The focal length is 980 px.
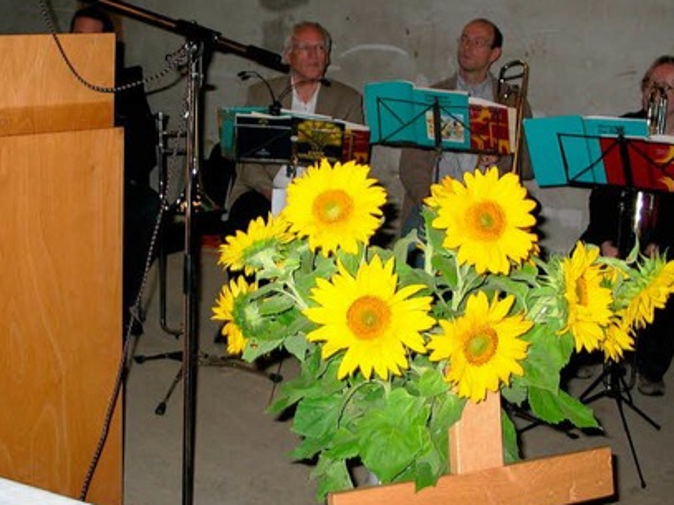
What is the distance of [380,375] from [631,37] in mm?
4525

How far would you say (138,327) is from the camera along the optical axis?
475 centimetres

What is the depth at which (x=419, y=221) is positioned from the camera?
5.03 metres

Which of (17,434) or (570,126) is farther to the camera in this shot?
(570,126)

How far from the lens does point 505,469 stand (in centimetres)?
137

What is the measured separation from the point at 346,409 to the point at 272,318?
6.9 inches

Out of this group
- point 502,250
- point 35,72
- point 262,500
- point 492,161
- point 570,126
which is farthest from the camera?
point 492,161

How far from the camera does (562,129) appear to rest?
400 cm

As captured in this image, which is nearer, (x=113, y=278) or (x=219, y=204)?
(x=113, y=278)

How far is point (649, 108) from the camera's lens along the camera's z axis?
179 inches

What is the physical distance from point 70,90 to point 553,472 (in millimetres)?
1444

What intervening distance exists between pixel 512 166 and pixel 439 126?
71 centimetres

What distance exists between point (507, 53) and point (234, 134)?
208 cm

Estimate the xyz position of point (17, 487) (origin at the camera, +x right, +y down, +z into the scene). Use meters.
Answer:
(-0.42, 0.31, 1.27)

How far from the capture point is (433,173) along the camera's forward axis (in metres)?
5.05

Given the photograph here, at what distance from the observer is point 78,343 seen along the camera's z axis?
2.37 metres

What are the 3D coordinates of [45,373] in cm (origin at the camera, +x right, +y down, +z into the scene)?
(-69, 29, 230)

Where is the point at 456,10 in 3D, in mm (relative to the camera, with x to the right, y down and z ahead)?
(704, -1428, 5745)

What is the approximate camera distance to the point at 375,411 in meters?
1.39

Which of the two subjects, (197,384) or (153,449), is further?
(197,384)

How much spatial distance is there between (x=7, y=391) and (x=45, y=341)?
0.14m

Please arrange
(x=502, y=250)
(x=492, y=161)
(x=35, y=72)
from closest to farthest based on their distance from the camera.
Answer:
(x=502, y=250) < (x=35, y=72) < (x=492, y=161)

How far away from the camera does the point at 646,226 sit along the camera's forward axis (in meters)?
4.39
